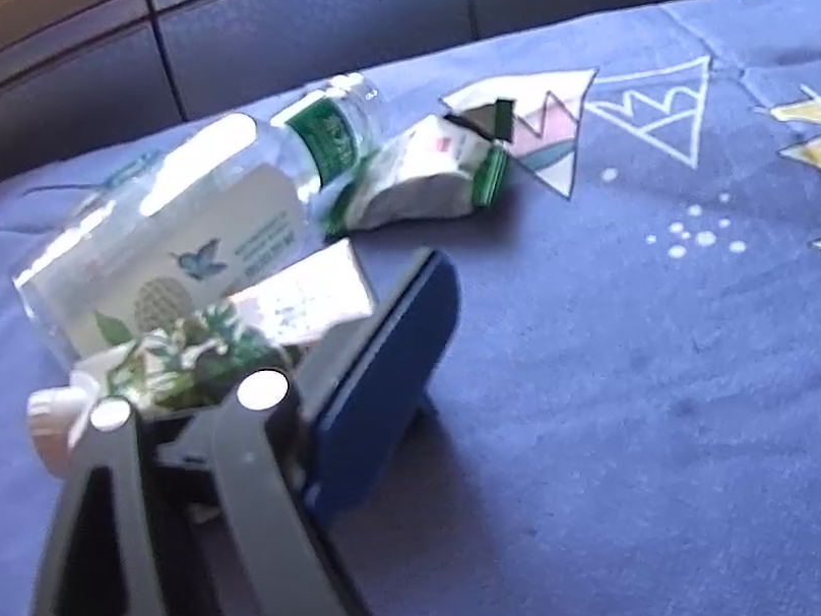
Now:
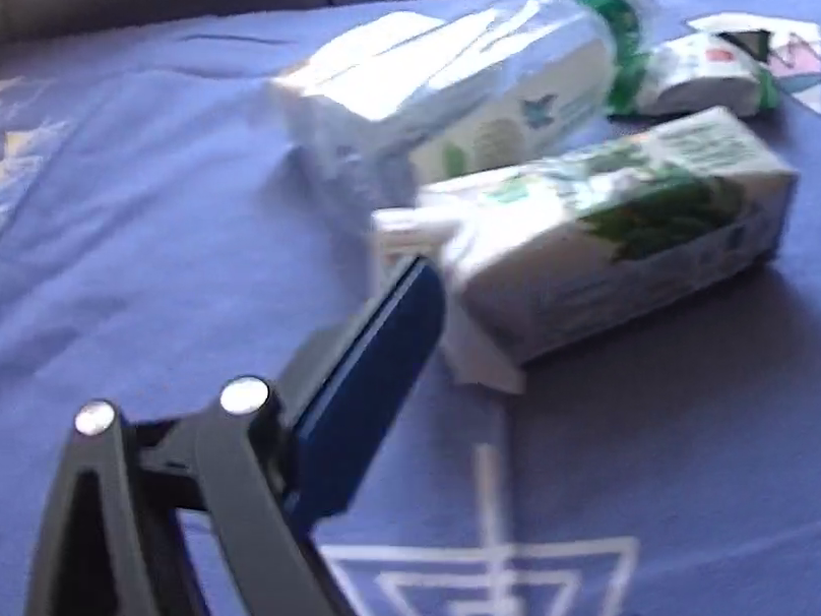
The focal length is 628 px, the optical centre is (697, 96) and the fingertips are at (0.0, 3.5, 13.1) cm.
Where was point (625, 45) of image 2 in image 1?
[334, 154]
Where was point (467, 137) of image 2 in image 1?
[125, 303]
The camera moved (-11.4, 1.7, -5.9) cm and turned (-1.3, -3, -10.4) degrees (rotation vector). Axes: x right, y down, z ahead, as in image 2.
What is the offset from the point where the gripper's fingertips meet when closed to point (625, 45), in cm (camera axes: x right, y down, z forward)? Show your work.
Match in image 1: (334, 154)
Lens distortion: too large to triangulate
Depth by eye ≈ 29.9 cm
Right of the camera = (x − centre x) × depth / focal length = (625 − 697) × 29.9 / 628 = -3.4 cm
Down from the camera = (y − centre y) × depth / focal length = (45 − 96) × 29.9 / 628 = -2.4 cm
Offset = (right, down, depth) − fingertips = (-3.4, -2.4, 29.9) − (0.0, 3.5, 13.1) = (-3.4, -5.9, 16.8) cm
Between the fingers? no
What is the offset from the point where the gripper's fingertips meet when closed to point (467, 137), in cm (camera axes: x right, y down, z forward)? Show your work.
Match in image 1: (125, 303)
Lens distortion: too large to triangulate
Depth by eye ≈ 21.1 cm
Right of the camera ≈ -8.1 cm
Down from the camera ≈ 1.5 cm
Offset = (right, down, depth) − fingertips = (-8.1, 1.5, 21.1) − (0.0, 3.5, 13.1) = (-8.1, -2.0, 8.0) cm
Between the fingers? no
